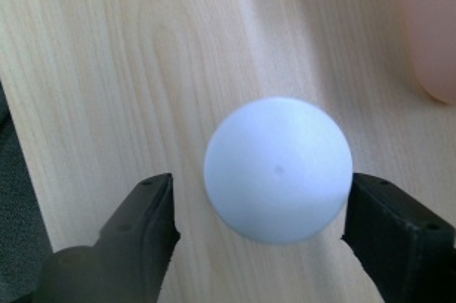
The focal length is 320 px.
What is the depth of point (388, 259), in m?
0.077
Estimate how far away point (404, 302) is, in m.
0.071
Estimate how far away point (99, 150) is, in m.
0.143
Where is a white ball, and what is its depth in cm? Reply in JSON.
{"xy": [279, 158], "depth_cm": 8.6}
